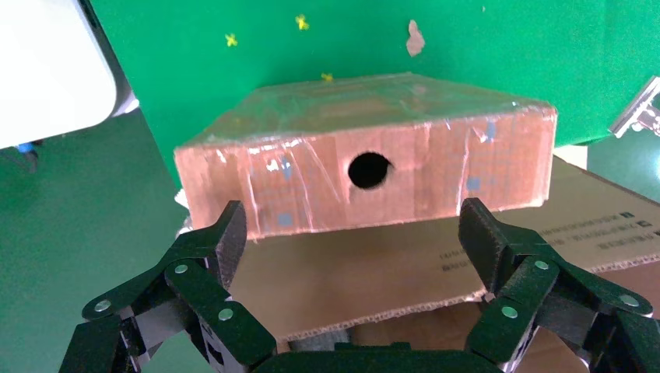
range delta the spot at [514, 55] minus the spot at [543, 112] (centimetres): 18.3
the spot at [507, 42] observed depth (centimetres): 34.0
the spot at [289, 23] z-depth (centimetres): 33.2
viewer distance to the spot at [353, 221] (centimetres): 17.4
